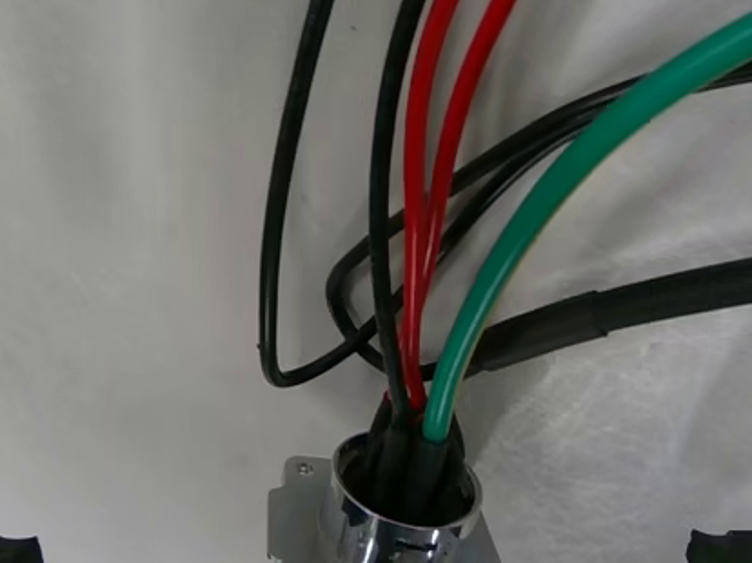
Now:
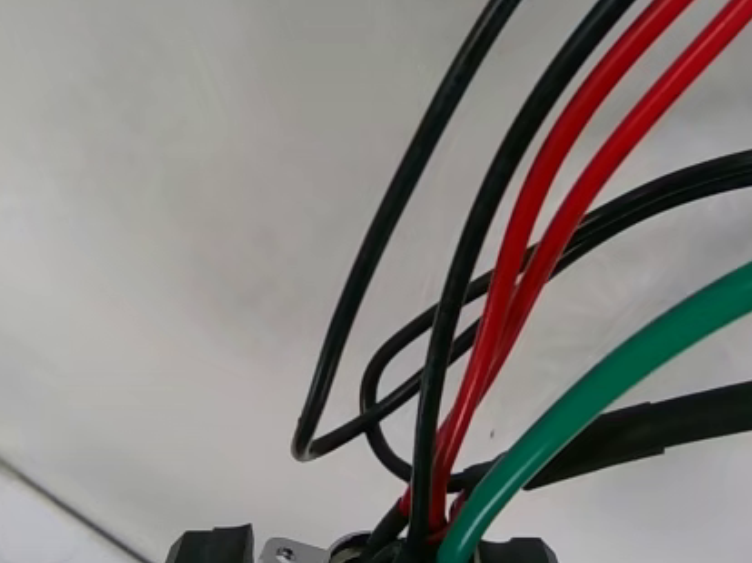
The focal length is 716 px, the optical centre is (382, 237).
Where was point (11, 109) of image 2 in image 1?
out of view
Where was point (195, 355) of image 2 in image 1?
out of view
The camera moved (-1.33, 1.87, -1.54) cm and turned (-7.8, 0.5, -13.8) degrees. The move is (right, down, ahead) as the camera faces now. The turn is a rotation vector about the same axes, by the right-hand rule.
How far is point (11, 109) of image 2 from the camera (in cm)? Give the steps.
Match in image 1: out of view, so can't triangulate
Depth ≈ 18.0 cm
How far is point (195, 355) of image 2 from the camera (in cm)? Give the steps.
Match in image 1: out of view, so can't triangulate
Depth ≈ 20.7 cm
